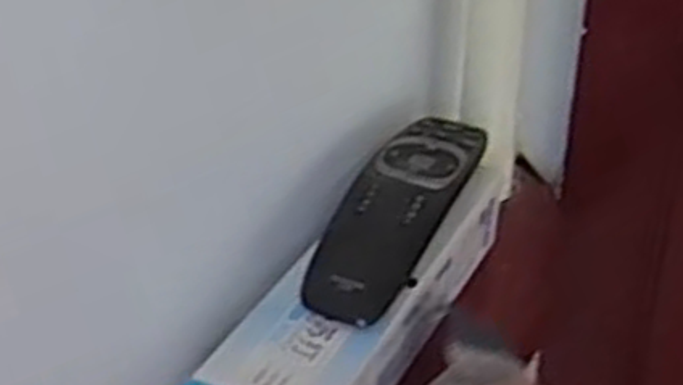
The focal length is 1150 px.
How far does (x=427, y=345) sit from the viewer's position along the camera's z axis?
519mm

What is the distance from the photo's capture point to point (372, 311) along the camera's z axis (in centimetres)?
49.4

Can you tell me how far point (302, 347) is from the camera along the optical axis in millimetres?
475

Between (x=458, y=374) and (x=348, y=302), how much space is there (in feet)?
0.203

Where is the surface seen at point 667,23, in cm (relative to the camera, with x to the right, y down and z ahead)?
(18.2, -9.4, 64.5)

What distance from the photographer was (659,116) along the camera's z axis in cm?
68.0

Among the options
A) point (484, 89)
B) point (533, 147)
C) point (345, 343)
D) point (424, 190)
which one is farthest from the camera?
point (533, 147)

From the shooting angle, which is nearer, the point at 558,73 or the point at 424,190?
the point at 424,190

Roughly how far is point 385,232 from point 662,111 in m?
0.242

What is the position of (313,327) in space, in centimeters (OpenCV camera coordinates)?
(-1.2, 5.7, 48.6)

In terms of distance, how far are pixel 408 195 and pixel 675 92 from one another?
0.703 ft

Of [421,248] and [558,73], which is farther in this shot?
[558,73]

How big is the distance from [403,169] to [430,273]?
54 millimetres

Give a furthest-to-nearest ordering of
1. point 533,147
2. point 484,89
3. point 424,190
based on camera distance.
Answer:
point 533,147 > point 484,89 > point 424,190

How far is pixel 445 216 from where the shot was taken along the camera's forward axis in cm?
53.9

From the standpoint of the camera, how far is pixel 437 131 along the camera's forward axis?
59.2cm

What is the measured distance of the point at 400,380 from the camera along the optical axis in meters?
0.511

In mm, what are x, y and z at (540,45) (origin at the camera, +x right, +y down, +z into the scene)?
(116, -85, 673)

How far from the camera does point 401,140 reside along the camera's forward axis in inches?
22.67

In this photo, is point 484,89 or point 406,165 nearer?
point 406,165

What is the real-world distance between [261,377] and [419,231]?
106mm

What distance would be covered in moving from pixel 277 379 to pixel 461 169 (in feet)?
0.510

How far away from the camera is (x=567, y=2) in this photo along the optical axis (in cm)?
64.3
